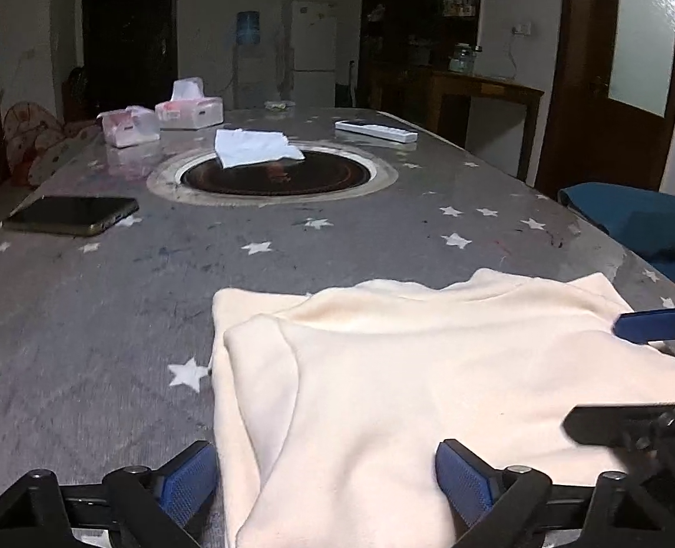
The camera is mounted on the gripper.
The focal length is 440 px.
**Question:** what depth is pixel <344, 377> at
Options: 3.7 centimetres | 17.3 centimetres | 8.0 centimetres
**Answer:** 17.3 centimetres

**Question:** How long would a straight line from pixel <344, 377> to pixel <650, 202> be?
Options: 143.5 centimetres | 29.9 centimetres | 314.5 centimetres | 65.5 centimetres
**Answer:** 143.5 centimetres

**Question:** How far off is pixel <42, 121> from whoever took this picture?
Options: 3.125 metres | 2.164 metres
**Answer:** 3.125 metres

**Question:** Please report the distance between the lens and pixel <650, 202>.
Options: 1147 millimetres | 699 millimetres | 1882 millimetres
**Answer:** 1147 millimetres

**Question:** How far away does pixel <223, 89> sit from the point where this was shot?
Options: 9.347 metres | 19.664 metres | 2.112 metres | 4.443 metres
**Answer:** 4.443 metres

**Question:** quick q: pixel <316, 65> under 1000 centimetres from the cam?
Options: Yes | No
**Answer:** Yes

